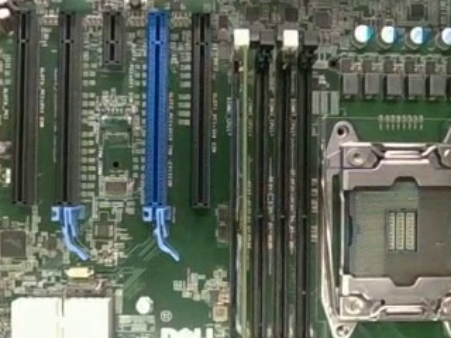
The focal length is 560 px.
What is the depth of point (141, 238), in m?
0.261
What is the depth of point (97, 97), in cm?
26.2
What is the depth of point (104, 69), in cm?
26.2
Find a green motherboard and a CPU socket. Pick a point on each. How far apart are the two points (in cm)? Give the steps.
Green motherboard: pixel (69, 223), depth ≈ 24.7 cm
CPU socket: pixel (405, 254), depth ≈ 26.2 cm
Offset in the image plane ≈ 15.5 cm
Depth offset = 26.2 - 24.7 = 1.5 cm
Straight-line distance = √(offset in the image plane² + depth offset²) = √(15.5² + 1.5²) = 15.6 cm
